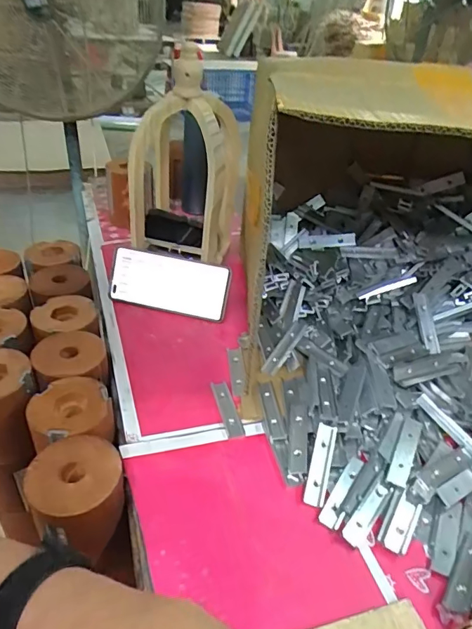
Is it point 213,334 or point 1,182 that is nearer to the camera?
point 213,334

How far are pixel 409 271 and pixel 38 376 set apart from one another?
19.61 inches

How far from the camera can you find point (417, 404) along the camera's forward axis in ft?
1.66

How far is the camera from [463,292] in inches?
24.01

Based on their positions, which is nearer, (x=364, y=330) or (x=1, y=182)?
(x=364, y=330)

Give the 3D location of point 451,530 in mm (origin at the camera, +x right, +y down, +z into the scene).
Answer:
(191, 191, 417)

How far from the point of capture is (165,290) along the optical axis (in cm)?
64.9

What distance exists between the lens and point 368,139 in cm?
69.8

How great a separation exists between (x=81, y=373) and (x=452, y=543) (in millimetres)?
388

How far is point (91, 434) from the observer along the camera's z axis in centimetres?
43.5

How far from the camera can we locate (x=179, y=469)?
1.479 feet

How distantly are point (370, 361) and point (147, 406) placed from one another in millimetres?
256

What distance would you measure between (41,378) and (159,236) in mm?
294

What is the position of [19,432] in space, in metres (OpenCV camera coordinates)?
(-0.229, 0.125, 0.497)

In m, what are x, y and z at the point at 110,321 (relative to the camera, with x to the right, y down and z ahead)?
(-0.168, 0.009, 0.632)

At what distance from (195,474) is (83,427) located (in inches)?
4.51

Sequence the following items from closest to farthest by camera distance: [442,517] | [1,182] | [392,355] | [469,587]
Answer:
[469,587], [442,517], [392,355], [1,182]

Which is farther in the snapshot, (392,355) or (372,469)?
(392,355)

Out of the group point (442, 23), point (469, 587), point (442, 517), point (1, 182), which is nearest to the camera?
point (469, 587)

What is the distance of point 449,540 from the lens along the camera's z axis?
40.8 centimetres

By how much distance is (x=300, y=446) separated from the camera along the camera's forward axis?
0.47 meters

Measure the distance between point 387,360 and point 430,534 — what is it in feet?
0.63

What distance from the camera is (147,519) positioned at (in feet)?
1.34
